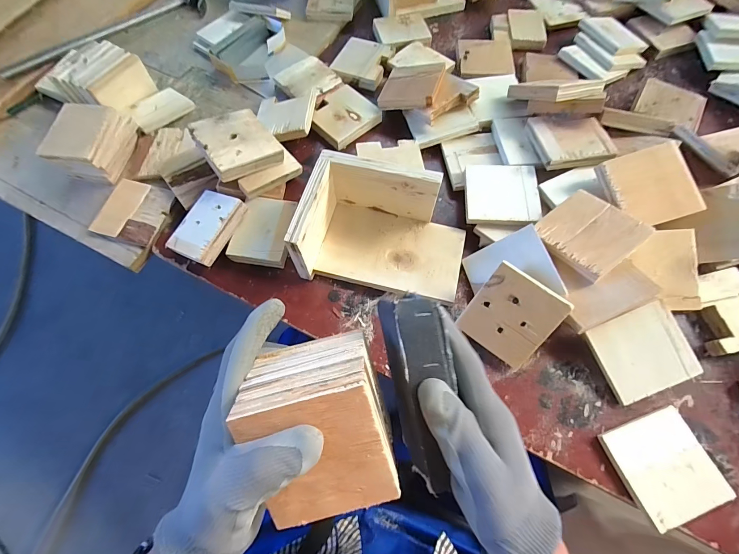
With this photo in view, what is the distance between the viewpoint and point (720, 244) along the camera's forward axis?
385 mm

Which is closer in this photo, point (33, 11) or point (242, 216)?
point (242, 216)

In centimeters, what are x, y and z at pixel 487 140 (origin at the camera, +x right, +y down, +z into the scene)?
(17.3, -20.0, 48.0)

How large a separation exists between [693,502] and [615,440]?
8.2cm

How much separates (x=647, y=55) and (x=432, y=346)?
0.694 meters

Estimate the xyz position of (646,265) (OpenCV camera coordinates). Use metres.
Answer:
(0.314, -0.013, 0.373)

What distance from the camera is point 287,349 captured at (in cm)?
26.1

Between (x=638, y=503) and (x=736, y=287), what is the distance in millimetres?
280

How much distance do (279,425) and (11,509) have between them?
1160 mm

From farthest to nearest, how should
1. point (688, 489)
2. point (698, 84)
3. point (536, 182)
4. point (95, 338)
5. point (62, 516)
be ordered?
point (95, 338)
point (62, 516)
point (698, 84)
point (536, 182)
point (688, 489)

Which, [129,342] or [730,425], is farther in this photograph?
[129,342]

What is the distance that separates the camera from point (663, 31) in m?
0.560

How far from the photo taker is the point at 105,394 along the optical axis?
0.999 meters

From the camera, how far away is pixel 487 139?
1.579 feet

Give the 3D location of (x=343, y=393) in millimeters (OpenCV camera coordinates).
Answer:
(-15, 68, 194)

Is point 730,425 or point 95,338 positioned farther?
point 95,338

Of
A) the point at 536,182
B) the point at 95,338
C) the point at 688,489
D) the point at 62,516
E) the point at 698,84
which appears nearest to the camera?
the point at 688,489

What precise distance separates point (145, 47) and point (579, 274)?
30.78 inches

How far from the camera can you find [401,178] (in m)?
0.372

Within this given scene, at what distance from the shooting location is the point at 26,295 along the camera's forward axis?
1.023 metres

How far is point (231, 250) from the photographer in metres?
0.415

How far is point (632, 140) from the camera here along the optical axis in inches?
17.95

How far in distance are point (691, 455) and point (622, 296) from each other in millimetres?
176
